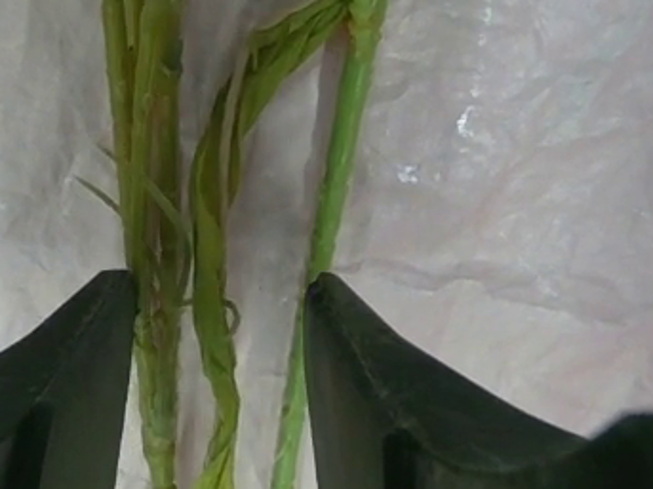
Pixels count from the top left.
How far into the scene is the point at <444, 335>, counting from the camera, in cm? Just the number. 16.8
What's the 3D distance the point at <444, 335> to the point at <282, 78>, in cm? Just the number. 6.4
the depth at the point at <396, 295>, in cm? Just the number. 16.3
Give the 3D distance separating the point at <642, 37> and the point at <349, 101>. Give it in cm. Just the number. 4.9
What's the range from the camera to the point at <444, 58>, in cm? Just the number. 14.0
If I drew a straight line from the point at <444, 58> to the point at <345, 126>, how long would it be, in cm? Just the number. 2.0
